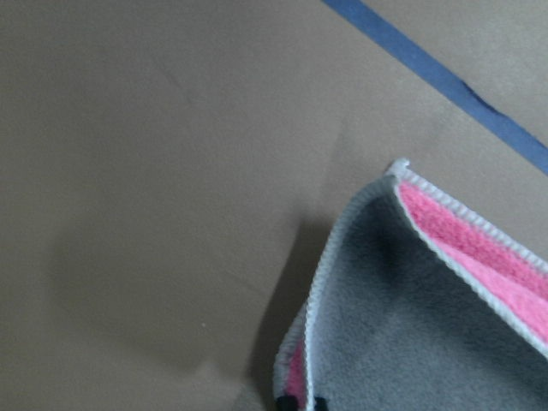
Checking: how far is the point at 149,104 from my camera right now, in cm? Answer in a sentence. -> The depth of the point at 149,104 is 15.4 cm.
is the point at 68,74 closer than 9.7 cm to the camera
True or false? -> False.
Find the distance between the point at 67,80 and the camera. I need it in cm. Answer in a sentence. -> Measured from the camera, the point at 67,80 is 15.0 cm away.
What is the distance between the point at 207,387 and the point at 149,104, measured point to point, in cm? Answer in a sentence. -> As the crow flies, the point at 207,387 to the point at 149,104 is 11.5 cm.
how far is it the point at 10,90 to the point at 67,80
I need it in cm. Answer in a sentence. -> The 3D distance between the point at 10,90 and the point at 67,80 comes to 2.1 cm.
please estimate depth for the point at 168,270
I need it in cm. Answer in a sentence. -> The point at 168,270 sits 15.7 cm from the camera.
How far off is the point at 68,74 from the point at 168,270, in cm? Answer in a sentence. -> The estimated distance from the point at 68,74 to the point at 168,270 is 8.3 cm.
